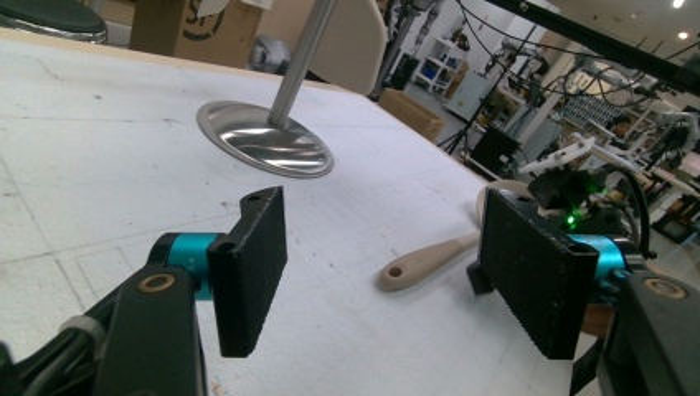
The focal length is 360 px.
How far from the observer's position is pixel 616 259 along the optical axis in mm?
74

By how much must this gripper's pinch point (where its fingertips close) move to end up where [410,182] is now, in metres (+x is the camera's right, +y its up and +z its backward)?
(0.070, 0.025, -0.359)

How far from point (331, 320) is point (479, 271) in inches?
5.36

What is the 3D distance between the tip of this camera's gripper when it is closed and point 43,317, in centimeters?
14.7

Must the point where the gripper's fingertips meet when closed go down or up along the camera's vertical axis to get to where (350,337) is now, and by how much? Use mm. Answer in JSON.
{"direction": "down", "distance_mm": 77}

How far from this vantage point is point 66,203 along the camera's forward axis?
196 mm

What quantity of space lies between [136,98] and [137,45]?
1666mm

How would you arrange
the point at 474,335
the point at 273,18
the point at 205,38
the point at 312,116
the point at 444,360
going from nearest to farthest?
the point at 444,360, the point at 474,335, the point at 312,116, the point at 205,38, the point at 273,18

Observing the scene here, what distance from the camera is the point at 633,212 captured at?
0.29 metres

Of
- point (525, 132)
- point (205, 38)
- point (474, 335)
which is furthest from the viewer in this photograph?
point (525, 132)

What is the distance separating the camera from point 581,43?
96.8 cm

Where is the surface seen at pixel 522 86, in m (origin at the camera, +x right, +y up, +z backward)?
(1.772, 1.119, -3.630)

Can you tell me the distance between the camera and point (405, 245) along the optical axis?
0.33 metres

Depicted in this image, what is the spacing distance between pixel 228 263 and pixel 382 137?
526 millimetres

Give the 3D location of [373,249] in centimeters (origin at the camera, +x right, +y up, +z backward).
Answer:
(2.1, -4.5, -29.9)

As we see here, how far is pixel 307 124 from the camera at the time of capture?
0.47 metres

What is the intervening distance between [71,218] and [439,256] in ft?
0.84

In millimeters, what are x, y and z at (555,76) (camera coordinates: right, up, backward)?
(2020, 1169, -3470)

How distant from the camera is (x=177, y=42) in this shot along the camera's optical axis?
5.115ft

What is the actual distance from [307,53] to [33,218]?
24.6cm

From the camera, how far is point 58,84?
287mm

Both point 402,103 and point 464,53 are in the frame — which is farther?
point 464,53

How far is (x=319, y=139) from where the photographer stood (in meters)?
0.43

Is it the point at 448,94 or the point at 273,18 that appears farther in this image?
the point at 448,94

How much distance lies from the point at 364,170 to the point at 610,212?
0.24 metres

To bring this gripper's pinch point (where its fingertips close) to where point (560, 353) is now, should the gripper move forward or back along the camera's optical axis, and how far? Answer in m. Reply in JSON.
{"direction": "back", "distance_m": 0.039}

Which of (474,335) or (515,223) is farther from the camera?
(474,335)
